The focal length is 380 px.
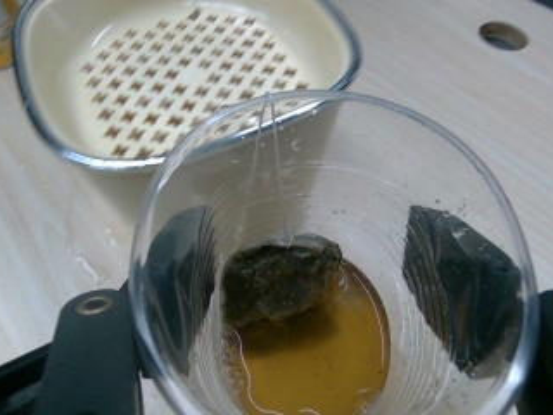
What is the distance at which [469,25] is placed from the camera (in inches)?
15.59

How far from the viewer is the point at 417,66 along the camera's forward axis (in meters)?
0.359

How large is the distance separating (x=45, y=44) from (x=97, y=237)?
127 millimetres

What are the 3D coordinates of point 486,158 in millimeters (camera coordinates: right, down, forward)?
(169, -40, 302)

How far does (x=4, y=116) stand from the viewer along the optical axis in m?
0.312

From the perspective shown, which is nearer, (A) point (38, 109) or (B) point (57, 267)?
(A) point (38, 109)

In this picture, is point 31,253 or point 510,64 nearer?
point 31,253

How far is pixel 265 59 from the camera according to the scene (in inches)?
7.88

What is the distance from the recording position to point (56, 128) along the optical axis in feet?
0.463

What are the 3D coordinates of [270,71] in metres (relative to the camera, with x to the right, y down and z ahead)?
(-0.003, -0.071, 0.195)

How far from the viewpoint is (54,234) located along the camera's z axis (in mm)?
258

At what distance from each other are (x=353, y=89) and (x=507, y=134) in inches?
5.33

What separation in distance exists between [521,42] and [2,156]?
0.493 meters

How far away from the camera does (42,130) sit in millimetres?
139

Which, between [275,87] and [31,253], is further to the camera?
[31,253]

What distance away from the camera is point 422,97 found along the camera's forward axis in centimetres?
33.6

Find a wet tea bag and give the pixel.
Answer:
(282, 279)

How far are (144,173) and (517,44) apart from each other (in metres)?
0.417
